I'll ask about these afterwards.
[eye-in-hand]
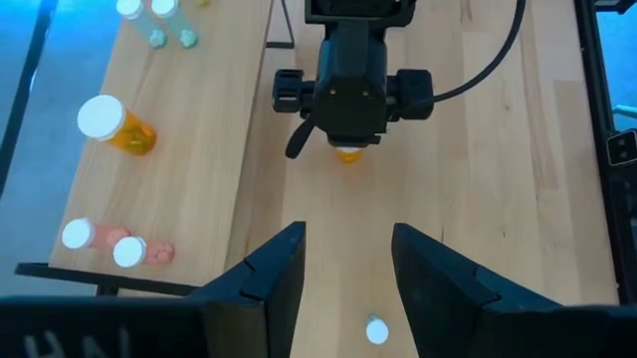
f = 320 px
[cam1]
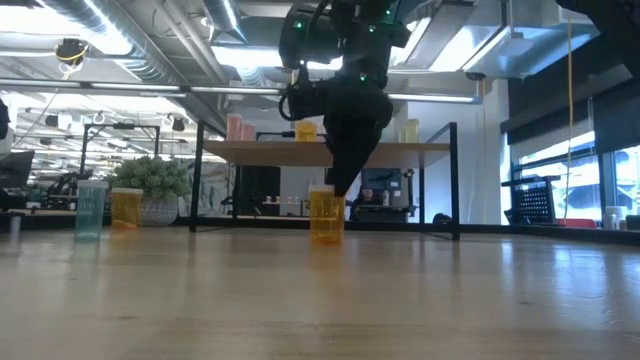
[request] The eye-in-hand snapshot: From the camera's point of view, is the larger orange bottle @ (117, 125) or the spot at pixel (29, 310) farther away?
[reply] The larger orange bottle @ (117, 125)
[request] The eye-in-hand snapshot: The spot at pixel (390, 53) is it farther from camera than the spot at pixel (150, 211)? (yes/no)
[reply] Yes
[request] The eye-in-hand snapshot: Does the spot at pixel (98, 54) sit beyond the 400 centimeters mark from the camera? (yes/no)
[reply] No
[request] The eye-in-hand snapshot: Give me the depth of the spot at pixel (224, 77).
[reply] 39.1 centimeters
